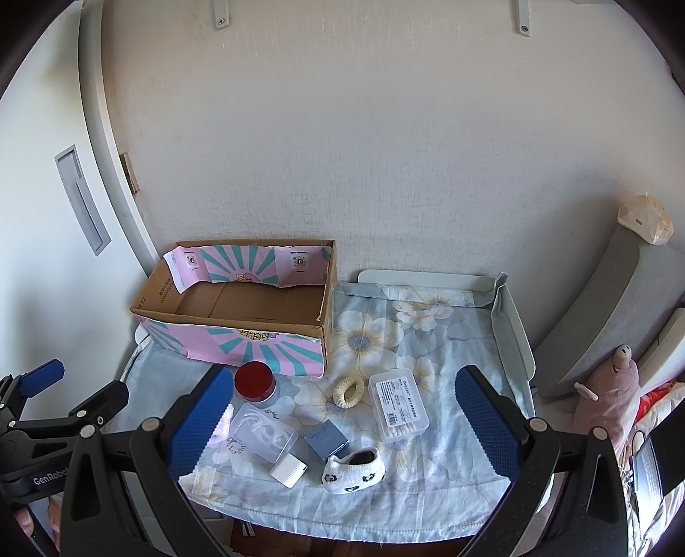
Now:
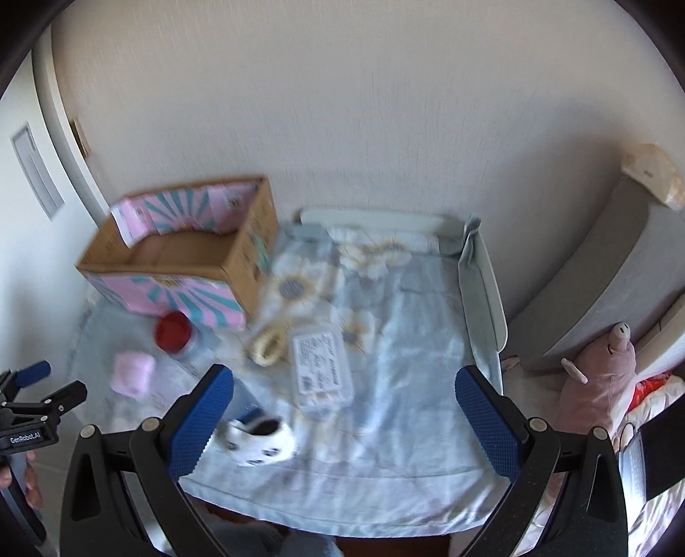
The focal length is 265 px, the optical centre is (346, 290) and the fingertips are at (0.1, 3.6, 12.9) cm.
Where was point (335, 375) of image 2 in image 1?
[413, 410]
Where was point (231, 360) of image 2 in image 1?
[311, 405]
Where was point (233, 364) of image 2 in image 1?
[314, 408]
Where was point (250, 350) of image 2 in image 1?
[333, 396]
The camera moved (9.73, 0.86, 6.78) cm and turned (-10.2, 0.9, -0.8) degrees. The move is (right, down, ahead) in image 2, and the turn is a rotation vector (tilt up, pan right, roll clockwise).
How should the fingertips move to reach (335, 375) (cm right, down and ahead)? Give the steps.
In image 1: (413, 410)
Lens distortion: too large to triangulate
Estimated depth ≈ 30.7 cm
Right of the camera ≈ -1.4 cm
Down from the camera ≈ 10.2 cm
From the fingertips = (right, down, depth) - fingertips = (-1.4, 10.2, 30.7) - (0.1, 3.6, 12.9) = (-1.5, 6.6, 17.8) cm
Between the fingers? no
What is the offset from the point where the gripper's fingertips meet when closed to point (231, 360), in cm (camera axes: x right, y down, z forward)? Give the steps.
In image 1: (311, 405)
Lens distortion: too large to triangulate
Estimated depth ≈ 32.0 cm
Right of the camera ≈ -15.4 cm
Down from the camera ≈ 9.4 cm
From the fingertips = (right, down, depth) - fingertips = (-15.4, 9.4, 32.0) - (0.1, 3.6, 12.9) = (-15.5, 5.8, 19.1) cm
Between the fingers? no
